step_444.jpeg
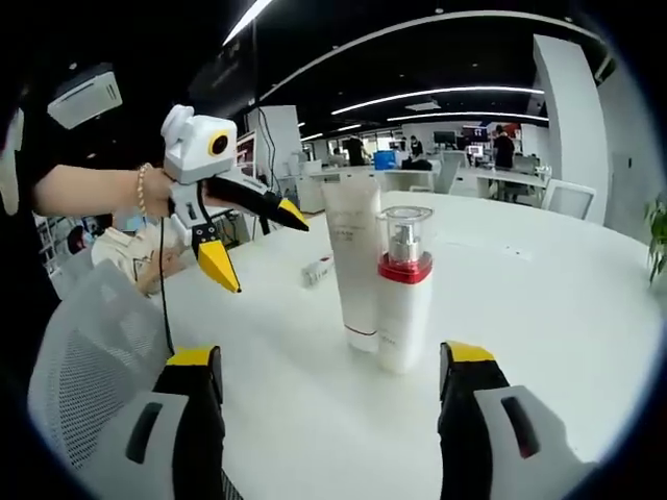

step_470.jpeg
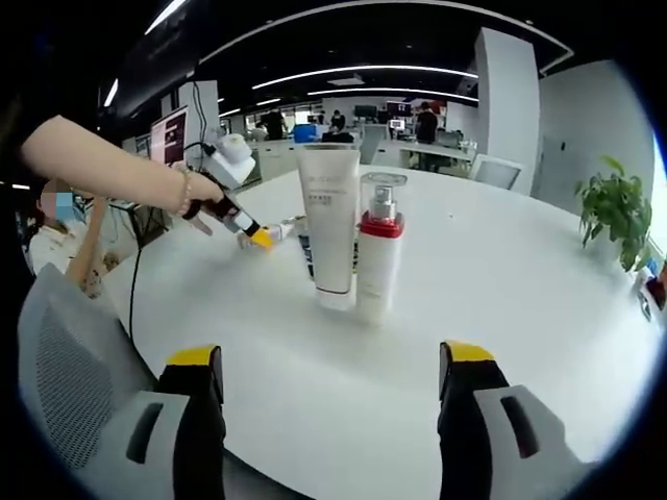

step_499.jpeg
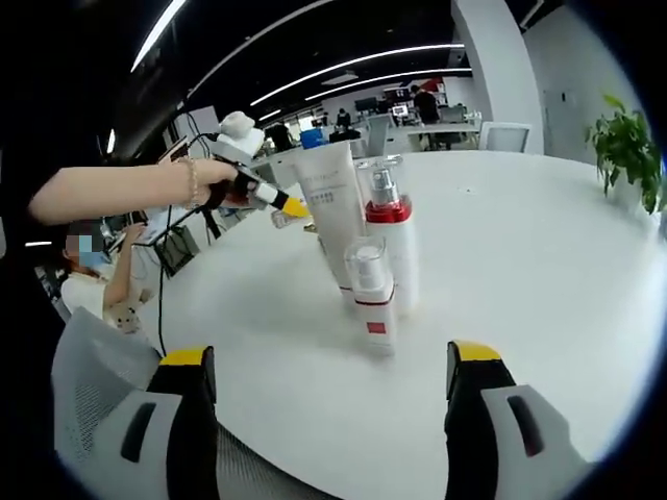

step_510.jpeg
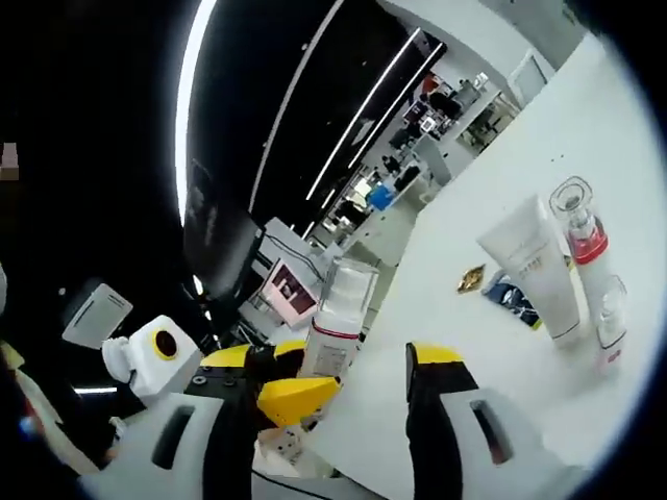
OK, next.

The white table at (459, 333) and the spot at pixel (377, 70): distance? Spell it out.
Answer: Four thousand nine hundred twenty-seven millimetres.
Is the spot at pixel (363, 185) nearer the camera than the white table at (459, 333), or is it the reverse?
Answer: The white table at (459, 333).
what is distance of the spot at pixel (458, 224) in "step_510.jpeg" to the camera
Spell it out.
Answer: Six hundred fourteen millimetres.
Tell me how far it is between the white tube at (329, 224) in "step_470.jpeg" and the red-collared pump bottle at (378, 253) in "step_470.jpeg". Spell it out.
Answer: Fifty-six millimetres.
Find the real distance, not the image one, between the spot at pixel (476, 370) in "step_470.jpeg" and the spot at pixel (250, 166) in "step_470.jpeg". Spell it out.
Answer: Three hundred sixty-one millimetres.
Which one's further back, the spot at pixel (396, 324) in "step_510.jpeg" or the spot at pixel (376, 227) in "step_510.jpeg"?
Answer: The spot at pixel (376, 227) in "step_510.jpeg".
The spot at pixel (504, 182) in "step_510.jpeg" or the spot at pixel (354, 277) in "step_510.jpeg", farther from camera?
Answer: The spot at pixel (504, 182) in "step_510.jpeg".
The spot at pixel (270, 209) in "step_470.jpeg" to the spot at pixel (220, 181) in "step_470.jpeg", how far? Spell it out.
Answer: Three hundred millimetres.
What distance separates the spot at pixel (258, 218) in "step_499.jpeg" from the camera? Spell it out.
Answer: Seven hundred one millimetres.
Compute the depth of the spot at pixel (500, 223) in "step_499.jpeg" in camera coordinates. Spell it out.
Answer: Three hundred sixteen millimetres.
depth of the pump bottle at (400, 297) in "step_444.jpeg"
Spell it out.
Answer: One hundred fifty-nine millimetres.
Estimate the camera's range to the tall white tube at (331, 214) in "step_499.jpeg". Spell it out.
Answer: Two hundred six millimetres.
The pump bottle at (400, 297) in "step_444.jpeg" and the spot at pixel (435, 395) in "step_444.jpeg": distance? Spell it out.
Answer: One hundred eighteen millimetres.
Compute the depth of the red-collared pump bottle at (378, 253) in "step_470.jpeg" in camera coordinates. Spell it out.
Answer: One hundred ninety-three millimetres.
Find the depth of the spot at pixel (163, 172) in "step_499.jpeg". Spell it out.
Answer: Two hundred five millimetres.
